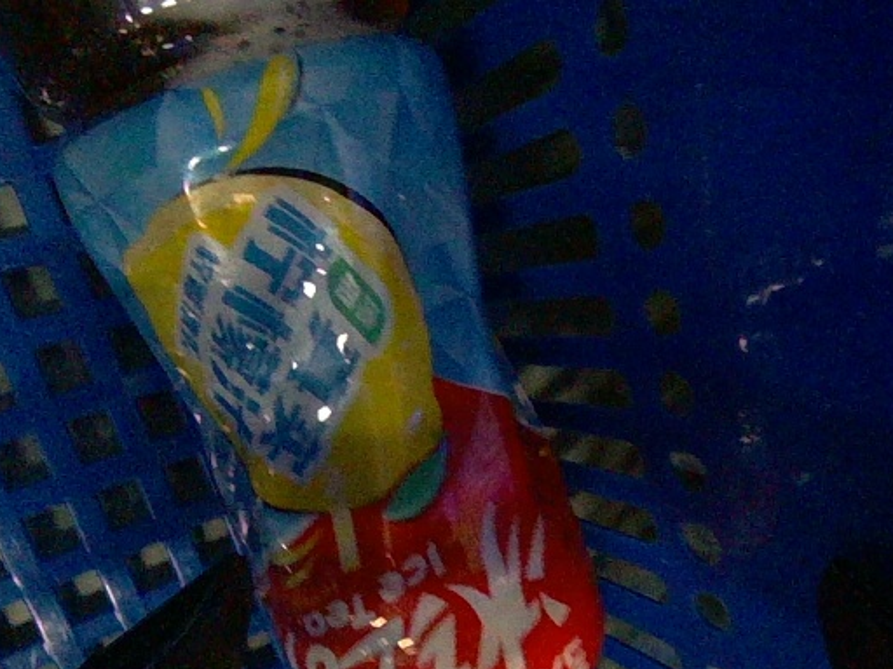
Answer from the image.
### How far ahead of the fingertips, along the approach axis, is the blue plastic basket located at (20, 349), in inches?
about 1.7 inches

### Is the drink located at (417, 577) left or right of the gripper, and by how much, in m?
left 0.016 meters

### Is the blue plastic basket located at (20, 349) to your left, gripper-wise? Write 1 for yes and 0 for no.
1

